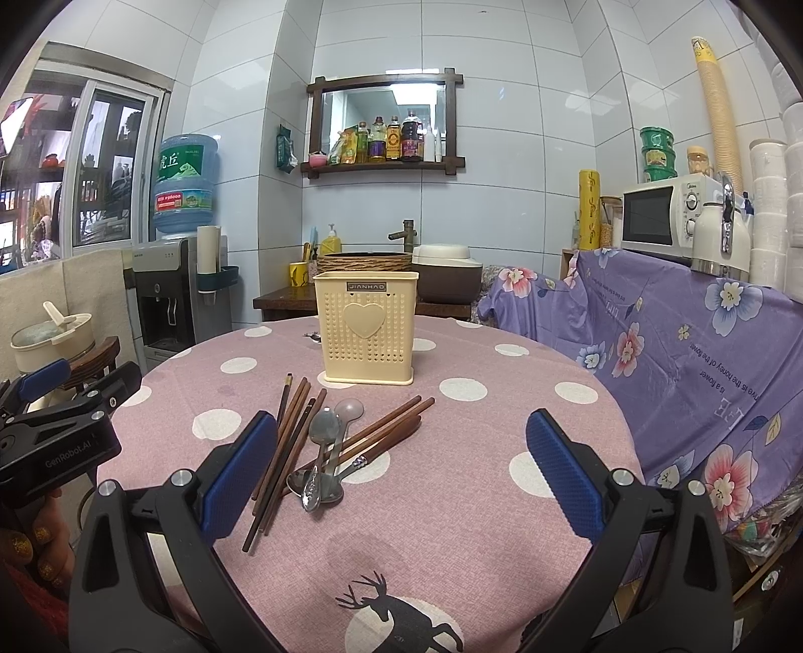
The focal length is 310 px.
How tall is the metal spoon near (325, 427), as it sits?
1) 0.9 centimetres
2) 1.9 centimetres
2) 1.9 centimetres

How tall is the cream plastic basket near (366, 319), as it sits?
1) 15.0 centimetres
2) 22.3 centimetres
1) 15.0 centimetres

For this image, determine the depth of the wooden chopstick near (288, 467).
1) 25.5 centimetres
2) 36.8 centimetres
1) 25.5 centimetres

